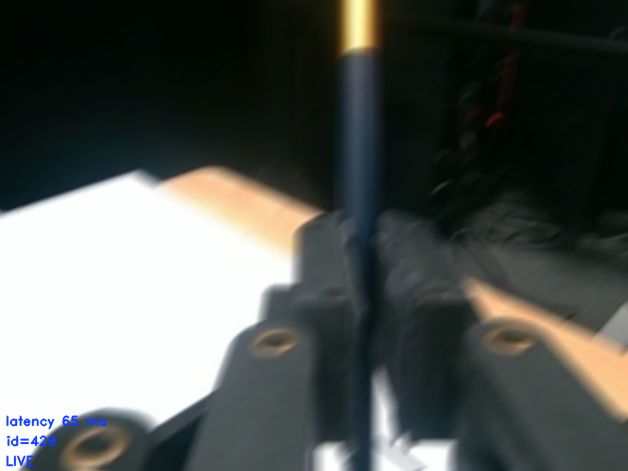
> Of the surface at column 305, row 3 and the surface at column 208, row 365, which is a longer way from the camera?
the surface at column 305, row 3
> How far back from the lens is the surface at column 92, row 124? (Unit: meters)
1.17 m
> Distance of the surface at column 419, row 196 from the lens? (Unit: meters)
1.65 m
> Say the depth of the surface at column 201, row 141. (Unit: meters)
1.42 m
